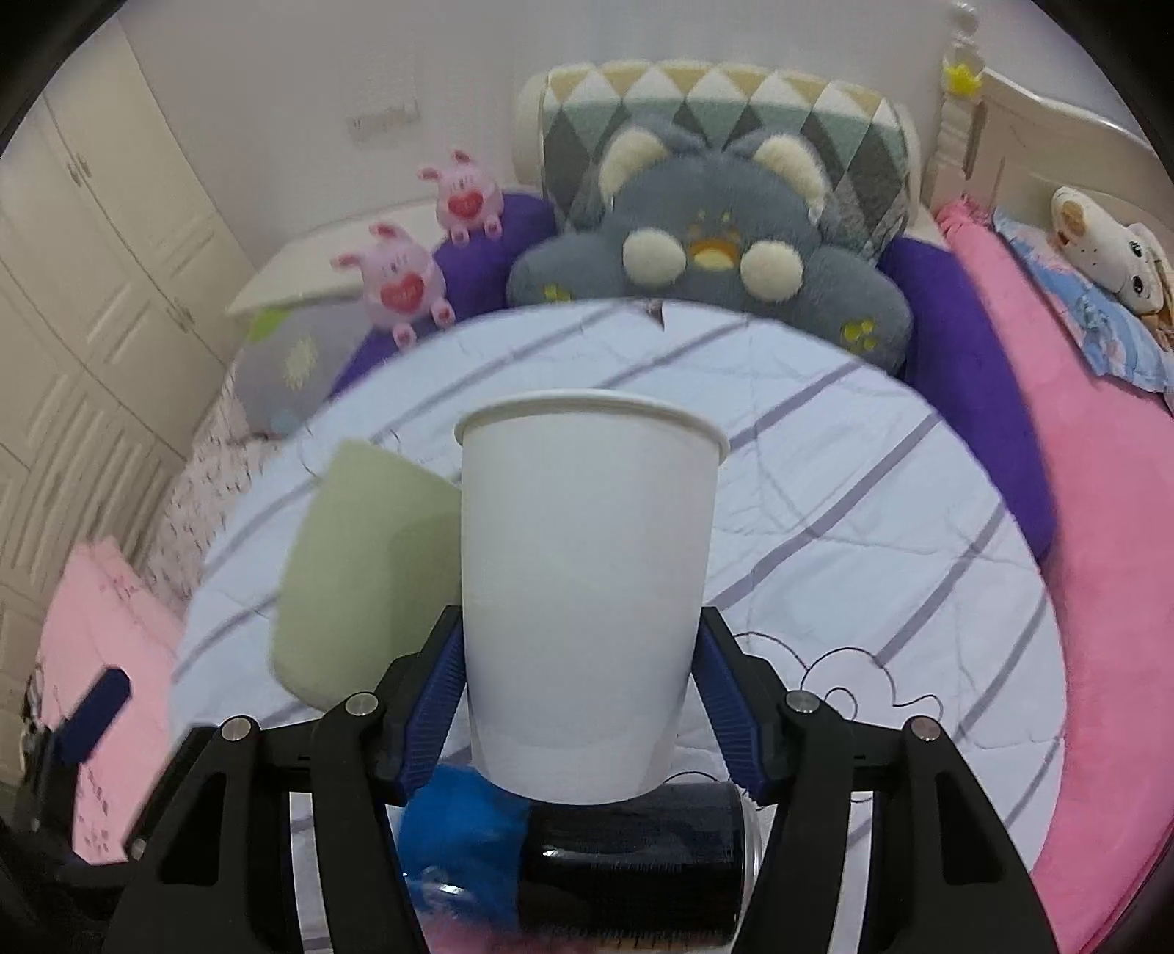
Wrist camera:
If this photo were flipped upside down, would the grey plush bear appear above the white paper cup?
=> no
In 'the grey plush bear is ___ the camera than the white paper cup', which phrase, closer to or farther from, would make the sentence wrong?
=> closer to
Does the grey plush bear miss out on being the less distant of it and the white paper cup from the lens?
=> yes
